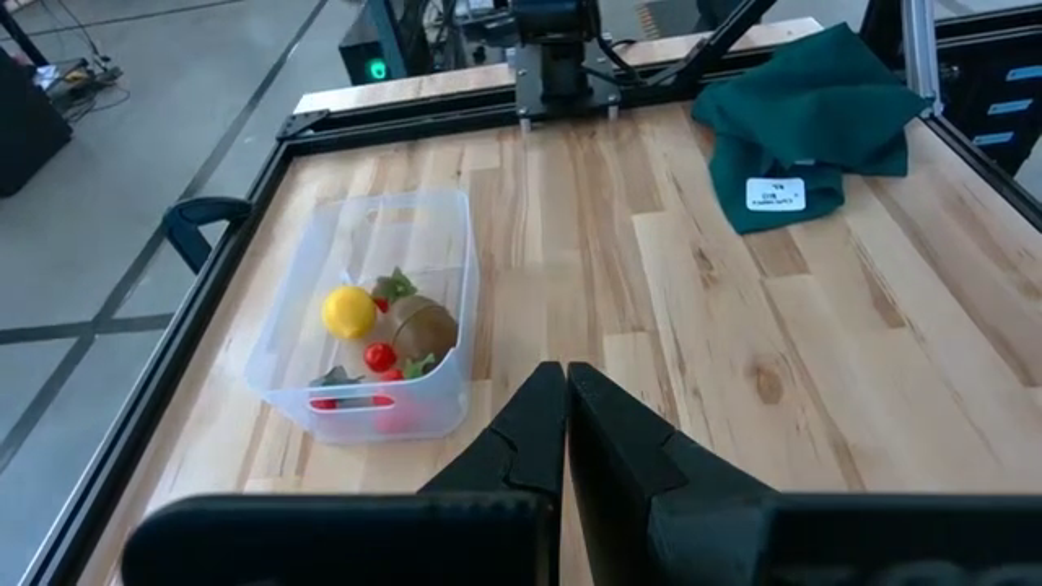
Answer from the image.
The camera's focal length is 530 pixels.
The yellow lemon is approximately 4 cm in width.
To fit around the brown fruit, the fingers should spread 5 cm.
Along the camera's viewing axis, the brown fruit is 40 cm out.
